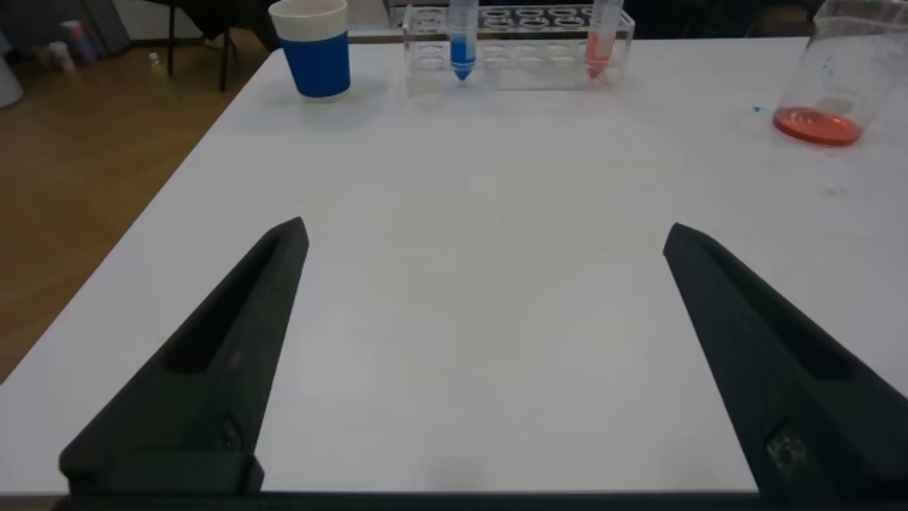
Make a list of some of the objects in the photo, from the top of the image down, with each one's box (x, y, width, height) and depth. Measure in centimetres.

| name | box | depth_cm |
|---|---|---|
| blue and white cup | [268, 0, 82, 101] | 44.4 |
| glass beaker | [773, 0, 135, 146] | 36.5 |
| test tube | [585, 0, 38, 79] | 46.6 |
| test tube | [448, 0, 30, 81] | 48.1 |
| clear plastic tube rack | [403, 4, 231, 90] | 51.4 |
| white bottle | [48, 41, 27, 31] | 248.3 |

